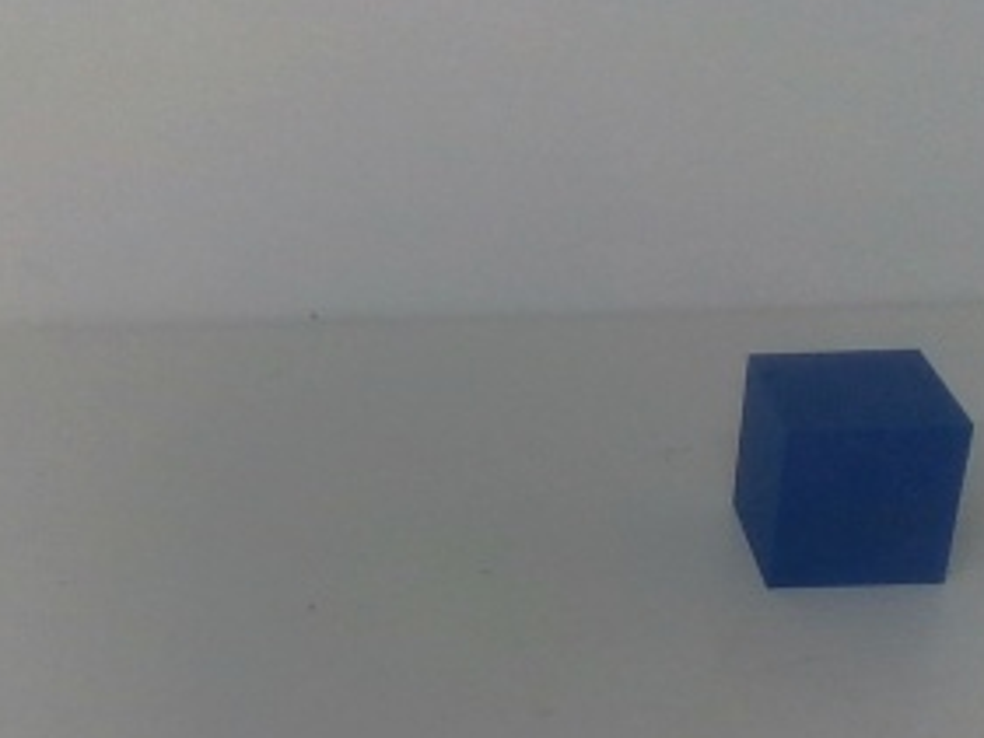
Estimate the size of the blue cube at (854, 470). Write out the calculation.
Real size ≈ 6.8 cm
Edges: (854, 355), (854, 582)
Apparent size = 582 − 355 = 227 px
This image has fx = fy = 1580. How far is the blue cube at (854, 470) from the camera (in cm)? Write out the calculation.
Distance = focal length × real size / apparent size = 1580 × 6.8 / 227 = 47.3 cm
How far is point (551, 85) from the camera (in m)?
0.587
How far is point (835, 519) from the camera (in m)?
0.448
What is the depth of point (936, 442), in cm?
43.4
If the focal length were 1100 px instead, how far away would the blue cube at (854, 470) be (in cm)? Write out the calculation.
Distance = focal length × real size / apparent size = 1100 × 6.8 / 227 = 33.0 cm
